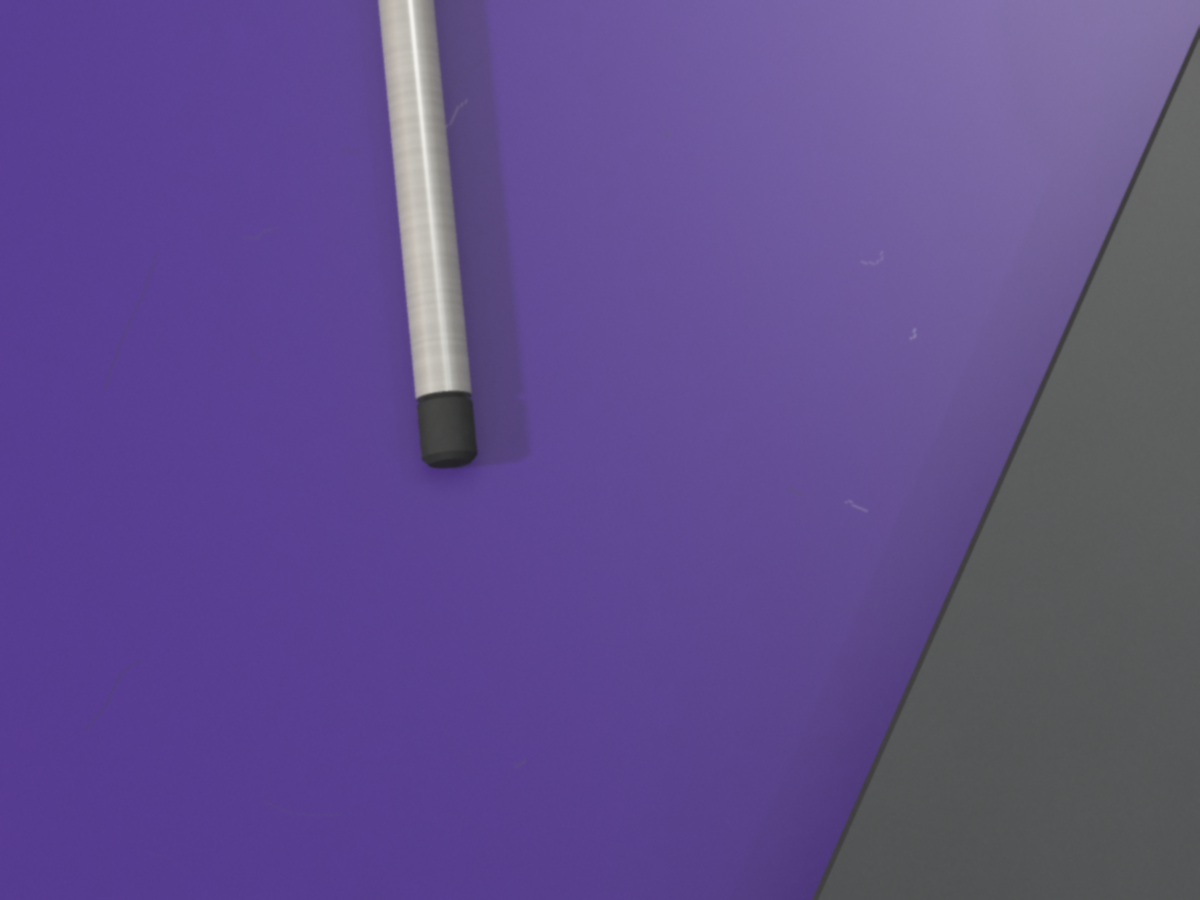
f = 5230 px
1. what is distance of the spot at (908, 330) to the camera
78.3 centimetres
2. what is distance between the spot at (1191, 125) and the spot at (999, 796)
10.2 centimetres
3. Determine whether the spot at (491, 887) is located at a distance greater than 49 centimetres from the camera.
yep
